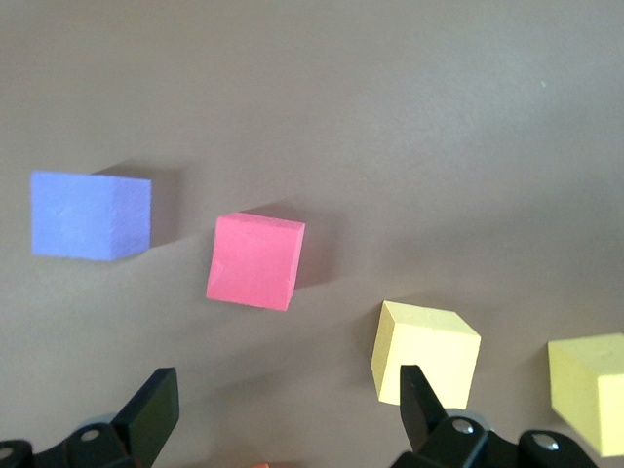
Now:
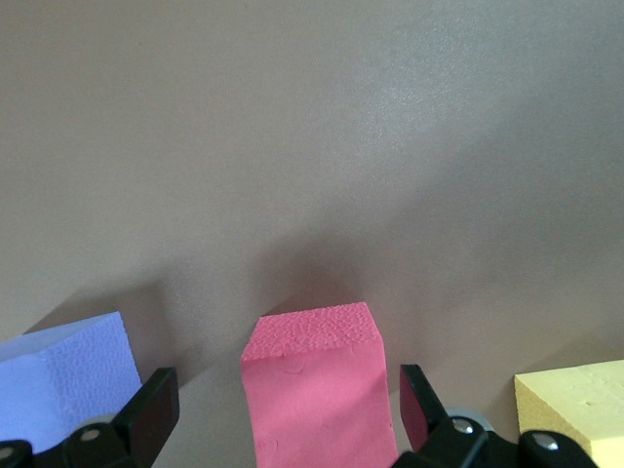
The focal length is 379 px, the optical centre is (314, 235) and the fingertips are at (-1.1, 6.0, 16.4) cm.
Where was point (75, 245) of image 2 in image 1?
[137, 129]
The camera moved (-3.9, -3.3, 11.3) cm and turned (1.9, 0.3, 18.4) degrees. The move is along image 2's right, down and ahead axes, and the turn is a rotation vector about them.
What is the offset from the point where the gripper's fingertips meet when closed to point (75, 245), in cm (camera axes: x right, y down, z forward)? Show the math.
In image 1: (137, 129)
Lens distortion: small
With the camera's turn undone = (137, 129) rotated by (-1.9, -0.3, -18.4) degrees = (113, 203)
Disparity in y = 203 − 245 = -42 px
Pixels from centre = 203 − 235 = -32 px
Depth = (focal length × move down − pixels from centre × move ahead) ÷ disparity = (379 × (-3.3) − (-32) × 11.3) ÷ (-42) = (-1250.7 − (-361.6)) ÷ (-42) = -889.1 ÷ (-42) = 21.2 cm
Right of the camera ≈ -13.6 cm
Down from the camera ≈ 0.5 cm
Offset = (right, down, depth) − fingertips = (-13.6, 0.5, 21.2) − (-1.1, 6.0, 16.4) = (-12.5, -5.5, 4.8) cm
Is that point where the fingertips would close? no
